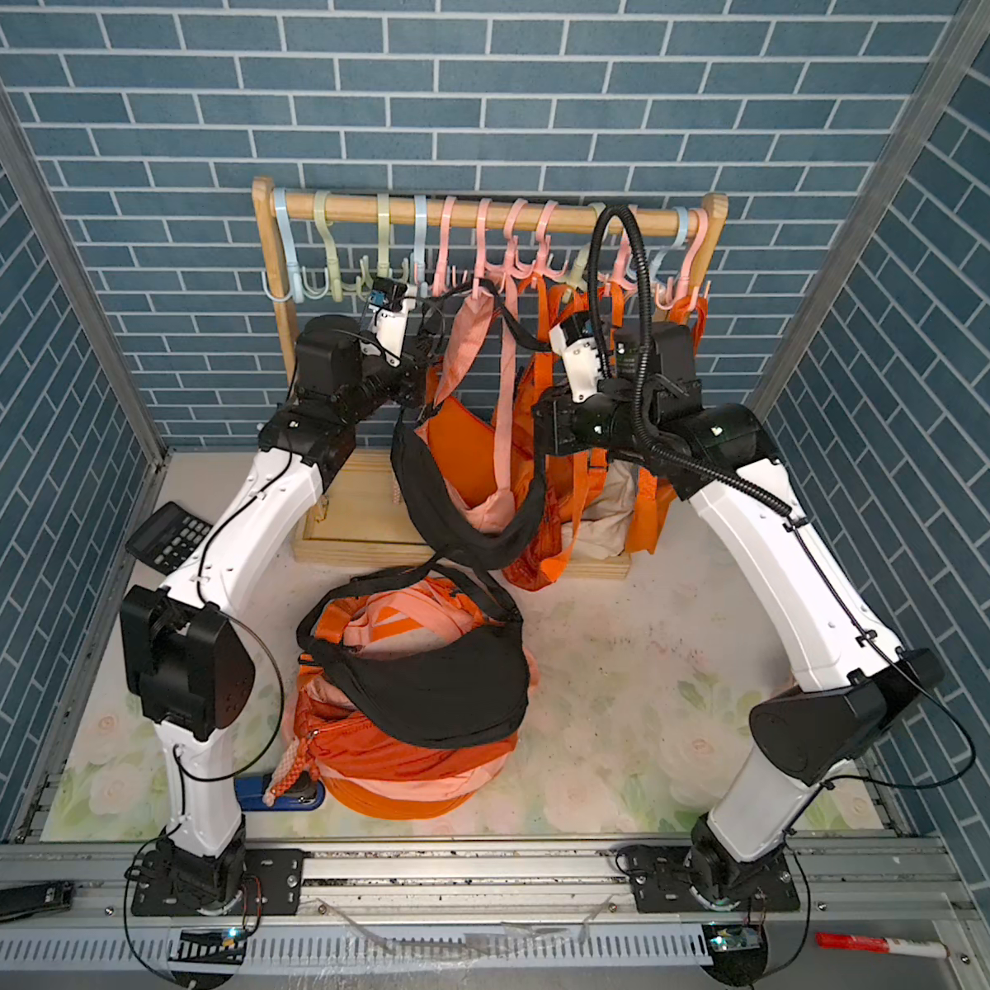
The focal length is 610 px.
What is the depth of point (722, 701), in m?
0.913
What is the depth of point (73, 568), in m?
0.984
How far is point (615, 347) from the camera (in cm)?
55.6
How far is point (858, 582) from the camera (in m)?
0.930
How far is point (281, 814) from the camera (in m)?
0.807
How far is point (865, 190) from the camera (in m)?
0.870
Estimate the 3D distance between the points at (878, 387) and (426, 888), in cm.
93.6
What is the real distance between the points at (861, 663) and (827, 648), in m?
0.024
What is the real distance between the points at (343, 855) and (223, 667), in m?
0.432
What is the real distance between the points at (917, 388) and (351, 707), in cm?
85.2
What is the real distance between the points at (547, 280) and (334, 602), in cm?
54.9
